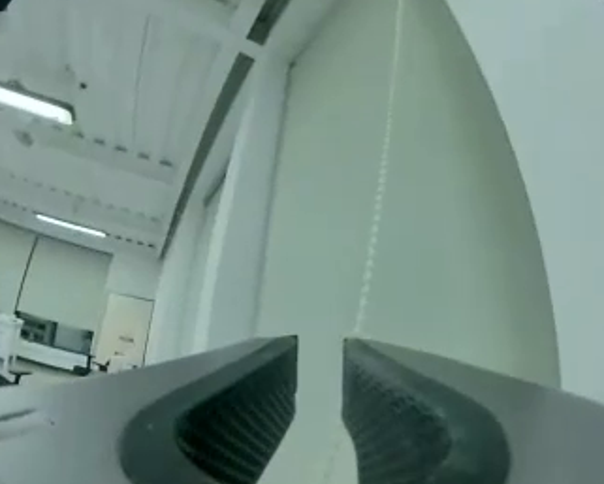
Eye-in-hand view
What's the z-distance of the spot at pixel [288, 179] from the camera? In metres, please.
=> 0.804 metres
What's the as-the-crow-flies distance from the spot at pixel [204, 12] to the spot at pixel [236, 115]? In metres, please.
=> 0.596 metres
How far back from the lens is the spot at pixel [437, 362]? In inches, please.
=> 3.3 inches
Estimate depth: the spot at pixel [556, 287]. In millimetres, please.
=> 89 millimetres
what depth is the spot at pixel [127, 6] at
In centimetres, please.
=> 106.6 centimetres
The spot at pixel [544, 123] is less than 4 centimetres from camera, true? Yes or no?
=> no
